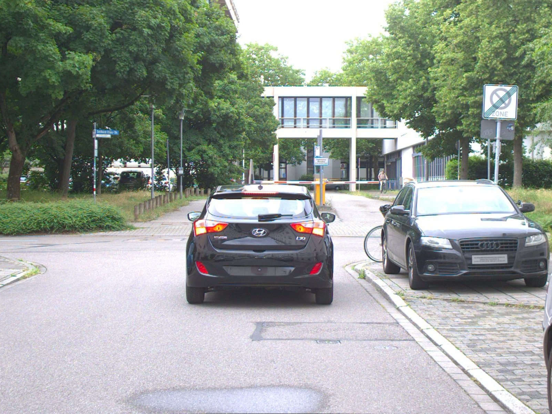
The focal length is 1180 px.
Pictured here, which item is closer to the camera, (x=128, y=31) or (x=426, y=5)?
(x=128, y=31)

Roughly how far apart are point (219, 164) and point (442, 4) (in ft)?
51.6

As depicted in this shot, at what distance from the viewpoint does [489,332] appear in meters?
11.9

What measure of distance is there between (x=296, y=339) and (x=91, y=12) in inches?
1093

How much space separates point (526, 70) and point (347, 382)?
44.4m

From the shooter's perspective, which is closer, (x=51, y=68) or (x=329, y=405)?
(x=329, y=405)

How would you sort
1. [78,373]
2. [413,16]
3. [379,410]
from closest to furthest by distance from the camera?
[379,410]
[78,373]
[413,16]

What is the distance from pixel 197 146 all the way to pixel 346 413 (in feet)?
194

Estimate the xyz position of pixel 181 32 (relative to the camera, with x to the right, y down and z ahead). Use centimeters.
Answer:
(-319, -590, 4011)

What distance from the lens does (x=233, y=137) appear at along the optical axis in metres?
68.0

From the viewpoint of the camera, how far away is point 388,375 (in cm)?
931

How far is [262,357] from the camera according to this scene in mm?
10106

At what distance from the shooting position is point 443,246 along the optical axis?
1517 centimetres

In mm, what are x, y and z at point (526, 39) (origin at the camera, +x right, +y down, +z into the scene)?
(10800, -7166, 51058)

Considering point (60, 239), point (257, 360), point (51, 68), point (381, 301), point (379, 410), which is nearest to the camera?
point (379, 410)

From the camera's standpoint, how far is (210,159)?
68.9 meters

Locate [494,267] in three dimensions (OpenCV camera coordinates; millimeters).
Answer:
(2757, 760, 14907)

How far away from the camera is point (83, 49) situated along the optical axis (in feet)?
125

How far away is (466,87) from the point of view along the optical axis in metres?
55.2

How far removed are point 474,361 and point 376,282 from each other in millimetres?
7443

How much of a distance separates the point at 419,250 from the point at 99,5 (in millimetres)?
25665

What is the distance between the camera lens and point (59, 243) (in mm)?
28235

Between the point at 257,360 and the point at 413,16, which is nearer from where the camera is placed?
the point at 257,360
